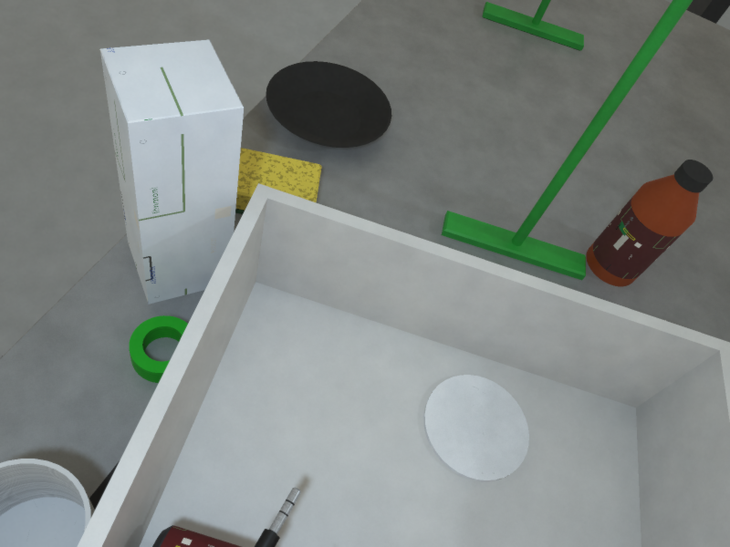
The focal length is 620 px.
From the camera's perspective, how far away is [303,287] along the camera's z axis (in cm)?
55.8

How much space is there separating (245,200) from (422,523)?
332 mm

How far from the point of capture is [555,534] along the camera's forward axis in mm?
495

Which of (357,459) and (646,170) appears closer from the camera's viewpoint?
(357,459)

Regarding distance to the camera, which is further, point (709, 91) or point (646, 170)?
point (709, 91)

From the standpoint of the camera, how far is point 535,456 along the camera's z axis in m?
0.531

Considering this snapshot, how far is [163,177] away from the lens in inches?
16.49

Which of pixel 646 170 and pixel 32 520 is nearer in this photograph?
pixel 32 520

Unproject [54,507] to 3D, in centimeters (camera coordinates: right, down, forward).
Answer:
(-21.4, 16.1, 42.4)

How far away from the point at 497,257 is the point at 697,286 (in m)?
0.242

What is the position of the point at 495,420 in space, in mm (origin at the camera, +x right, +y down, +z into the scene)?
(113, 129, 537)

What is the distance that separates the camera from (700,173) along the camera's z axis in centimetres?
56.9

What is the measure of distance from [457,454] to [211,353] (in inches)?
8.61

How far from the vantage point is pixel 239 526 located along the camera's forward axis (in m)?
0.447

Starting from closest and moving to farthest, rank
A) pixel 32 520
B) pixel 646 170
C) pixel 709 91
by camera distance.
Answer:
pixel 32 520 < pixel 646 170 < pixel 709 91

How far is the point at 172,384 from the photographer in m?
0.375

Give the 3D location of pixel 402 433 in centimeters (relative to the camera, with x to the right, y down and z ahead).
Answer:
(3.2, 13.4, 51.6)

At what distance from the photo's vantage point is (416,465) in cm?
50.3

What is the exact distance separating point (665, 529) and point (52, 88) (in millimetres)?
1635

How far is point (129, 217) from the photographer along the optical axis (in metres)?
0.500

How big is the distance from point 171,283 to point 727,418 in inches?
17.68

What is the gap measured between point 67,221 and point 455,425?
44.40 inches

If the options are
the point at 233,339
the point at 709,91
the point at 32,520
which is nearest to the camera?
the point at 32,520
